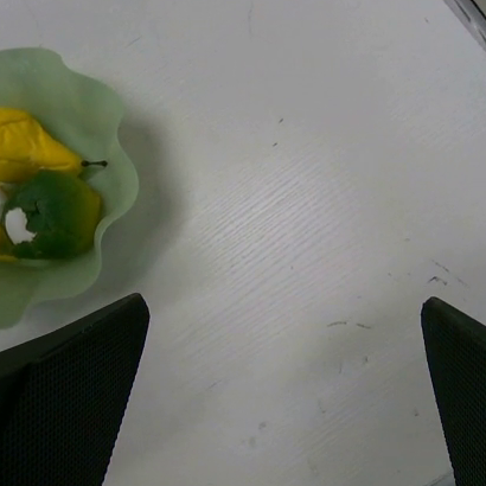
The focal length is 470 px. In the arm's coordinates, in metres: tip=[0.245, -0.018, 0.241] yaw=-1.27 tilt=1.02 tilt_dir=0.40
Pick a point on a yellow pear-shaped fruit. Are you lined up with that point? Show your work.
Yellow pear-shaped fruit: at (6, 146)
Spot straight below the gripper: (338, 311)
Gap right in the image ~ -0.260 m
Gap up in the image ~ 0.127 m
Image right, in the arm's axes = (cos(yaw), sin(yaw)) = (cos(-1.27), sin(-1.27)) = (0.296, -0.955)
Image up, in the arm's axes = (-sin(yaw), cos(yaw)) = (0.955, 0.296)
Move = gap right * image right + gap up * image up = -0.260 * (0.296, -0.955) + 0.127 * (0.955, 0.296) = (0.044, 0.286) m
Target = tip + move = (0.245, -0.018) + (0.044, 0.286) = (0.289, 0.268) m
Distance to move = sqrt(0.044**2 + 0.286**2) = 0.289 m
Lined up (within 0.02 m)? 0.289 >= 0.02, so no
